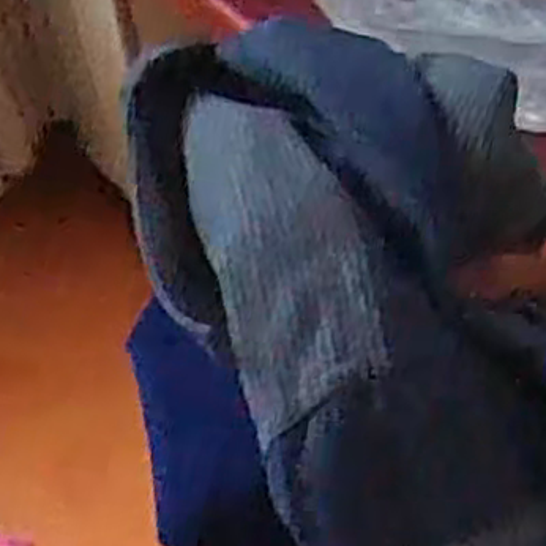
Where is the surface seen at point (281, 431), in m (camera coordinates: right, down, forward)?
(0.003, 0.051, 0.359)

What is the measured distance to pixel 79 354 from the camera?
1.826m

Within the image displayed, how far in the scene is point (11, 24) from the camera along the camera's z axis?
5.356 feet

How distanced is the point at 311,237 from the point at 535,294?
94 mm

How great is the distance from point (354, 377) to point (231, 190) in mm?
86

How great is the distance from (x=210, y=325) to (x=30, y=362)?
4.999 feet

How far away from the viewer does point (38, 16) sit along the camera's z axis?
1.621 meters

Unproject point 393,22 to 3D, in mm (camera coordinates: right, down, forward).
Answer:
(122, -253, 1113)

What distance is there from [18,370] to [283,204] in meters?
1.519

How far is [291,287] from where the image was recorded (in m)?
0.372

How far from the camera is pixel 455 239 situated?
0.410 meters

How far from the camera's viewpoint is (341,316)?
36.5 cm

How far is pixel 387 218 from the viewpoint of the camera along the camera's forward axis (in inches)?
15.77

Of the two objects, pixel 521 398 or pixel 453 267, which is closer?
pixel 521 398

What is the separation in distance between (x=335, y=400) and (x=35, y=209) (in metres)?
1.533

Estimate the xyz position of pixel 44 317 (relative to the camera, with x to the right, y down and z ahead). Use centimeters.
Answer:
(-36.5, 7.3, 182.7)

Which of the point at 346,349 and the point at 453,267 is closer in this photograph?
the point at 346,349

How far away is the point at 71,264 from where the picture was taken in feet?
5.981

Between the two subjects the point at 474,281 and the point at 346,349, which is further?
the point at 474,281

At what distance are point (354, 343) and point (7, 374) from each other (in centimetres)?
155.3

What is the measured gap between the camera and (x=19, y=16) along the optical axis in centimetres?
162.2
